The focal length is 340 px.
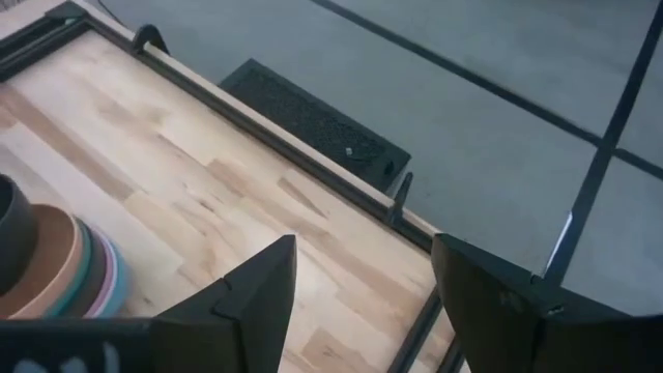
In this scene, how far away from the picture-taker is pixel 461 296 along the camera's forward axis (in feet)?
0.286

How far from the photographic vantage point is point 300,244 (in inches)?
20.39

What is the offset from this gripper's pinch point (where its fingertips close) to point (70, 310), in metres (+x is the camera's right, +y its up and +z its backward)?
(-0.281, -0.108, -0.236)

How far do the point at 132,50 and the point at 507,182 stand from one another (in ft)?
5.108

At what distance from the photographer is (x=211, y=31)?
2.032 metres

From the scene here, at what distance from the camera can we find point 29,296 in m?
0.309

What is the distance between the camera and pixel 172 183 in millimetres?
553

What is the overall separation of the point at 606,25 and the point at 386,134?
1.738 metres

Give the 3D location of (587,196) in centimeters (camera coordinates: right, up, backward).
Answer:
(120.4, -3.7, -156.5)

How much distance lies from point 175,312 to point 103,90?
2.410ft

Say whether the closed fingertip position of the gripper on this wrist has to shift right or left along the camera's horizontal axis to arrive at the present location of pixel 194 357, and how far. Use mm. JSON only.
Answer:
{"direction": "left", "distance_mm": 29}

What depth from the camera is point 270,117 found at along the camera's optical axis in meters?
0.973

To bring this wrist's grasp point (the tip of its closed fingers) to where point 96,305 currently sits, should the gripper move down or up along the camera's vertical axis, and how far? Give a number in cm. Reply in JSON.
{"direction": "down", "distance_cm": 11.0}

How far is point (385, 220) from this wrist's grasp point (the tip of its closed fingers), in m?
0.428

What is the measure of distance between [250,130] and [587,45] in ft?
7.852

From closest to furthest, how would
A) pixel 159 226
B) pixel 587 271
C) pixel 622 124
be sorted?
pixel 159 226
pixel 587 271
pixel 622 124

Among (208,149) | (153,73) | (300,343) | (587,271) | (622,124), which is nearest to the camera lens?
(300,343)

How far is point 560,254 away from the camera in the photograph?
1434 millimetres

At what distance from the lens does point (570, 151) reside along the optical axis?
1677mm

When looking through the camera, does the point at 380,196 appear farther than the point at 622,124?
No

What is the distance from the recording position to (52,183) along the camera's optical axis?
0.542 meters

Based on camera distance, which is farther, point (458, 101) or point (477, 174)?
point (458, 101)

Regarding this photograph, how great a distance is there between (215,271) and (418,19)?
214.7cm

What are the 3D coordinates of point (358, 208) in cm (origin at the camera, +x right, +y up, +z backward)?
(4.4, -3.3, -54.9)

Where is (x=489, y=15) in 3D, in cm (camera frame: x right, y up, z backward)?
(102.3, 112.6, -216.2)

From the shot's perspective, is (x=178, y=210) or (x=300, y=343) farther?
(x=178, y=210)

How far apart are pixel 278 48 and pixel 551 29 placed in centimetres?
172.9
